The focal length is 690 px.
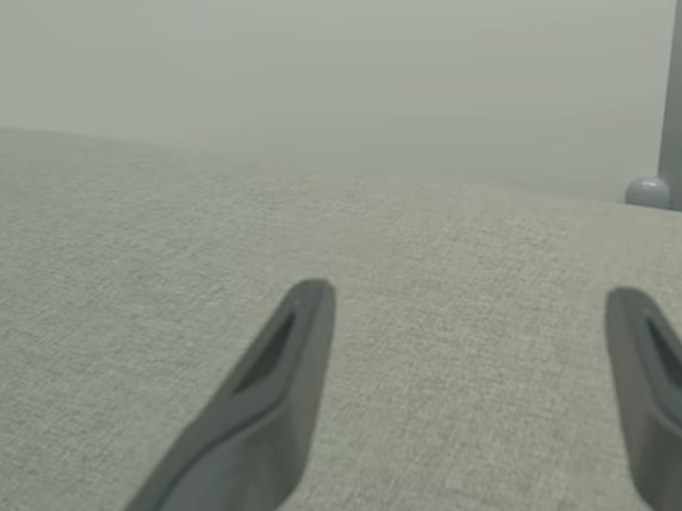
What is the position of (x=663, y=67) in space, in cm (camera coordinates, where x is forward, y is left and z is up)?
(52.0, -25.8, 15.4)

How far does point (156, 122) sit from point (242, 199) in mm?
560

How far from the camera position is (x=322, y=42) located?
0.689 meters

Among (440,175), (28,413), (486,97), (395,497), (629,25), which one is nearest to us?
(395,497)

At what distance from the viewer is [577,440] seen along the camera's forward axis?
181mm

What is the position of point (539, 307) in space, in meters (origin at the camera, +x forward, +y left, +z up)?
(0.238, -0.071, -0.018)

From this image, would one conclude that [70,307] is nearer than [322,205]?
Yes

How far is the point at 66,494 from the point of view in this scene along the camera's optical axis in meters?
0.198

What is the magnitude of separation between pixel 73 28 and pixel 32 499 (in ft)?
2.571

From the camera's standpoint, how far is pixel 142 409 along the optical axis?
22.2 centimetres

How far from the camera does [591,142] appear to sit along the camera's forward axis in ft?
1.924

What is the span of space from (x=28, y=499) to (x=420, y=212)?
19.3 cm

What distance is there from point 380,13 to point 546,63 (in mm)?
163

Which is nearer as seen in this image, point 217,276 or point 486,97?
point 217,276

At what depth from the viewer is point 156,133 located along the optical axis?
890 millimetres

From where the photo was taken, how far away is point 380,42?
65.4 cm

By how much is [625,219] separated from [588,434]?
0.149 metres

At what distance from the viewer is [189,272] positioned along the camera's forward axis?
29.3 centimetres

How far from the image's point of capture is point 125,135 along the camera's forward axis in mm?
922

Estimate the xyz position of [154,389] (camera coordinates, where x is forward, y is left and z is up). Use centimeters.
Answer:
(22.9, 5.7, -4.2)

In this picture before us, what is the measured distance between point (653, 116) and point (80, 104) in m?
0.708

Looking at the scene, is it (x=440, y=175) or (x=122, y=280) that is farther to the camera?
(x=440, y=175)

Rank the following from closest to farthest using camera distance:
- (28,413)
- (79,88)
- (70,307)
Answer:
(28,413)
(70,307)
(79,88)
